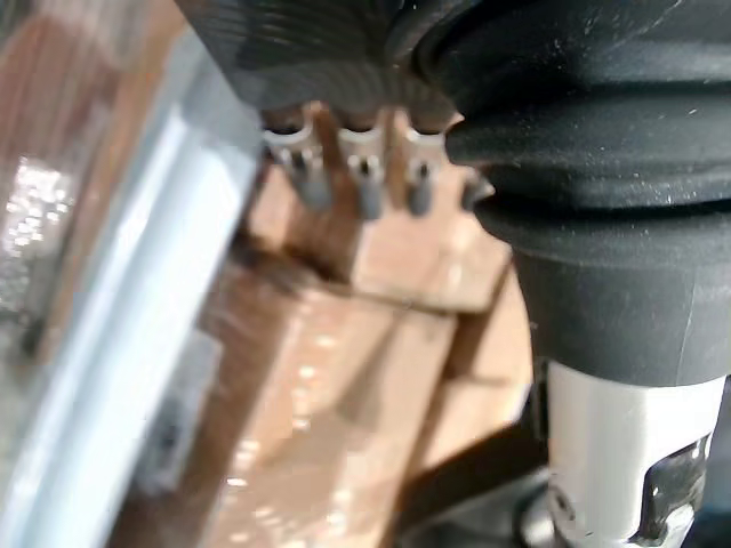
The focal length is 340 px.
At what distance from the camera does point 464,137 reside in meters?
0.060

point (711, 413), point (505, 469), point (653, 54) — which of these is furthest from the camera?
point (505, 469)

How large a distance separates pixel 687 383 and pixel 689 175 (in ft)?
0.117

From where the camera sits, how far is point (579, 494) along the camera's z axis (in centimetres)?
7.5

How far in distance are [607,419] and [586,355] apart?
0.014m

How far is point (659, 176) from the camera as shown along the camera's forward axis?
0.047 metres

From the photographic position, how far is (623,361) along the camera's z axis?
0.198ft

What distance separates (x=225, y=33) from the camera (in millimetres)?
69

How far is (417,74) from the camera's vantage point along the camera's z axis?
0.224ft

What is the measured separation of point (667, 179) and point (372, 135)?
0.304 feet

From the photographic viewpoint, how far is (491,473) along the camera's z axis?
0.411 feet

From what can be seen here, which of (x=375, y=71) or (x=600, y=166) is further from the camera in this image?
(x=375, y=71)

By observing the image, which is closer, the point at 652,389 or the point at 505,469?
the point at 652,389

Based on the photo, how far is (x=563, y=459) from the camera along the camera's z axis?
76mm

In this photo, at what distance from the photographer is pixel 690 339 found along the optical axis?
5.5 cm

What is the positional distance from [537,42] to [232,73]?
0.213 ft

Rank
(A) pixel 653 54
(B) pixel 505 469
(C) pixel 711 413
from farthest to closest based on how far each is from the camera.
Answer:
(B) pixel 505 469 > (C) pixel 711 413 > (A) pixel 653 54

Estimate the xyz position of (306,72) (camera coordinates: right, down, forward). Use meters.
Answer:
(-0.016, -0.048, 0.077)

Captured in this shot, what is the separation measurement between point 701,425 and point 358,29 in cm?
9.8

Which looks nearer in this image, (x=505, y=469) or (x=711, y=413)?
(x=711, y=413)

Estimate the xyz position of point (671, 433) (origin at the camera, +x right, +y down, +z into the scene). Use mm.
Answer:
(54, 28, 64)

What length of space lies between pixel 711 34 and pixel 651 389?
0.054 meters

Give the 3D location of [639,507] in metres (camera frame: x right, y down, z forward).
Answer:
(0.054, 0.046, 0.071)
